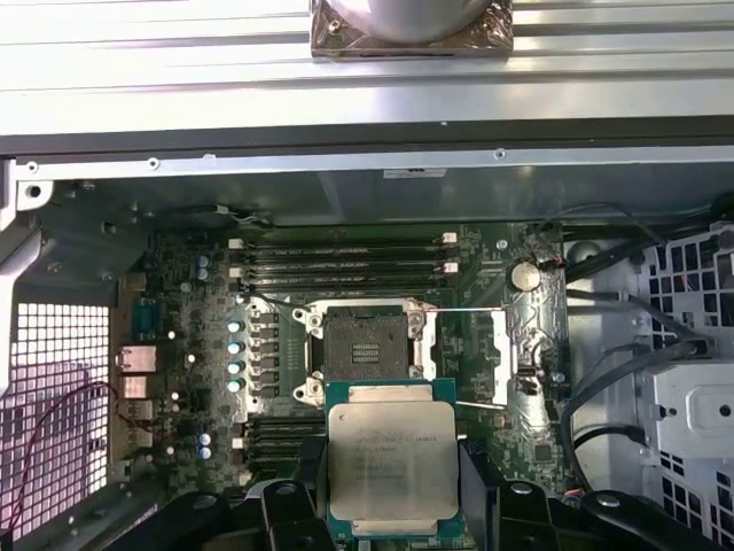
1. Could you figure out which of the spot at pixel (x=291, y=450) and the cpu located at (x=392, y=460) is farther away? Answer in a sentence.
The spot at pixel (x=291, y=450) is the more distant one.
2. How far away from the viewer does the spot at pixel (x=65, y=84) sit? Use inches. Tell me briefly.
14.0 in from the camera.
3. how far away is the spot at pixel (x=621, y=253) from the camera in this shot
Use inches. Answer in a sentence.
It's roughly 12.9 in from the lens.
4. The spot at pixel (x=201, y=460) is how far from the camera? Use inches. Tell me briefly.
Roughly 12.5 in.
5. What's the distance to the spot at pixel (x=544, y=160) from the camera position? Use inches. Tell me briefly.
Looks like 7.0 in.
